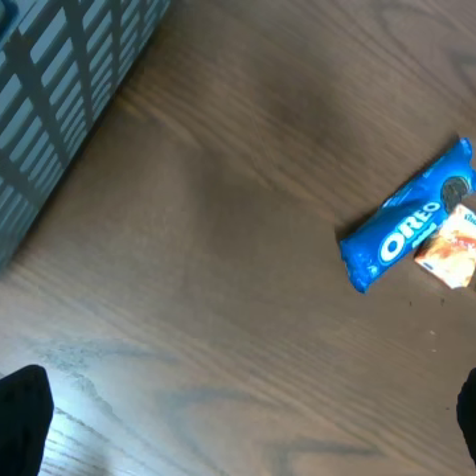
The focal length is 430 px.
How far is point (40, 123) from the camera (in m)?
0.223
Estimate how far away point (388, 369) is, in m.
0.424
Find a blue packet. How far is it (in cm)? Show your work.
Pixel: (413, 213)
Endpoints: (395, 194), (429, 234)
Size in the image = sqrt((429 - 395)^2 + (234 - 194)^2) = 52 px
Physical size: about 5.4 cm
Distance from the camera = focal length * physical size / size in the image = 430 * 5.4 / 52 = 44.7 cm
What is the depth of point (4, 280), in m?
0.356
